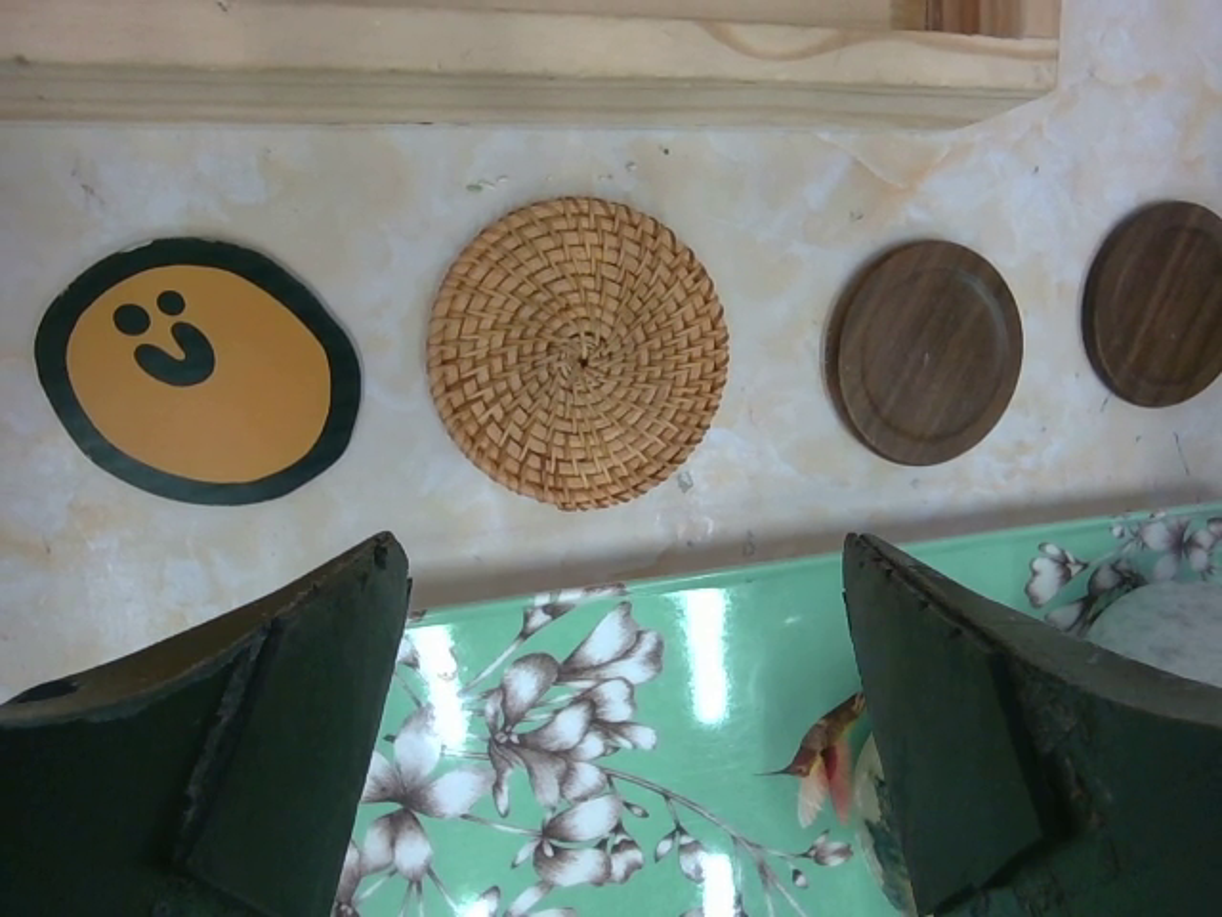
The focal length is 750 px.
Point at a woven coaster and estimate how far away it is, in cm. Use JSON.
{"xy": [579, 342], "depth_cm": 26.1}
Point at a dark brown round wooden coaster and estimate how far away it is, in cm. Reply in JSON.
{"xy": [923, 358], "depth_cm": 29.8}
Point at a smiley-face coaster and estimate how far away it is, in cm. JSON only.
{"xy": [197, 371], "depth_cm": 23.1}
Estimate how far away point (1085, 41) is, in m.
0.302
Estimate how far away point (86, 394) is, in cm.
22.4
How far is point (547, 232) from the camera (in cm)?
25.1
